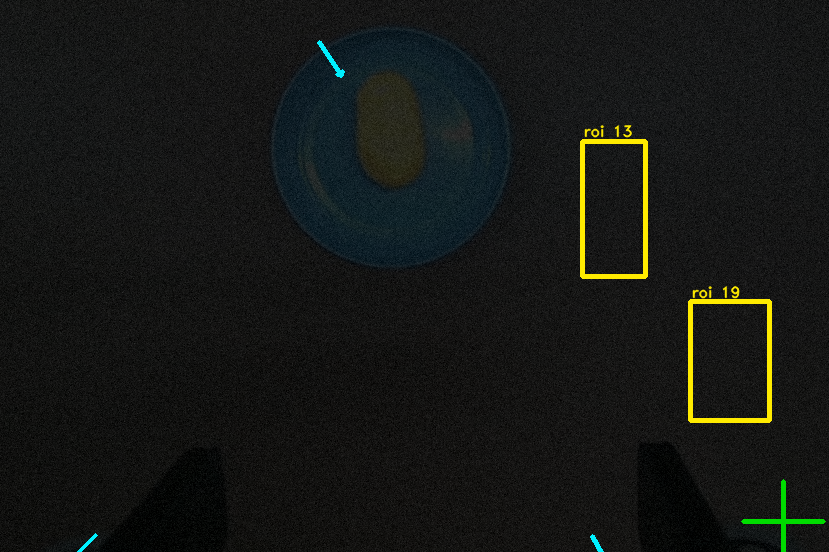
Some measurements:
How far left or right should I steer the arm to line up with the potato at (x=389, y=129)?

5.5 cm to the left

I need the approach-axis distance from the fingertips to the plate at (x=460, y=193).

roughly 43.0 cm

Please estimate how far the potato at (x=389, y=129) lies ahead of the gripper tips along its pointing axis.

roughly 39.8 cm

